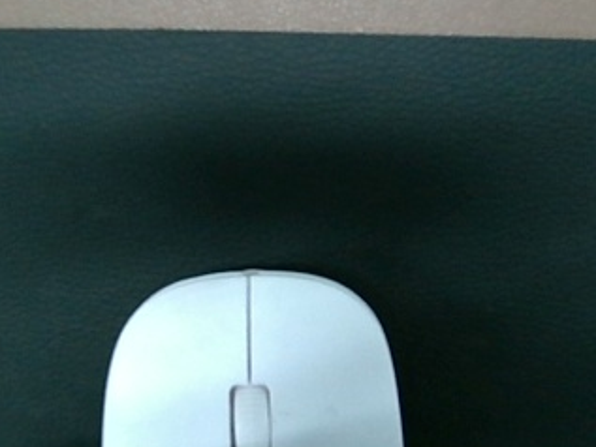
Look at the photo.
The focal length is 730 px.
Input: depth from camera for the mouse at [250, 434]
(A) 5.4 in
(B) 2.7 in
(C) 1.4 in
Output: (A) 5.4 in
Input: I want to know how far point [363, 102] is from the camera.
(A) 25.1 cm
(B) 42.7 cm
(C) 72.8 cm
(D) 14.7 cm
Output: (D) 14.7 cm
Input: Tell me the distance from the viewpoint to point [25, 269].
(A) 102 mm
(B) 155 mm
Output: (B) 155 mm
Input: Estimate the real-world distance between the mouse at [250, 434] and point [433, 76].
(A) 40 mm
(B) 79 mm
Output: (B) 79 mm
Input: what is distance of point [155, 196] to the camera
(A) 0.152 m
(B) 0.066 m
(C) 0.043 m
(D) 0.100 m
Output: (A) 0.152 m
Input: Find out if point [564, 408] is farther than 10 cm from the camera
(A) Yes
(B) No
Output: (A) Yes
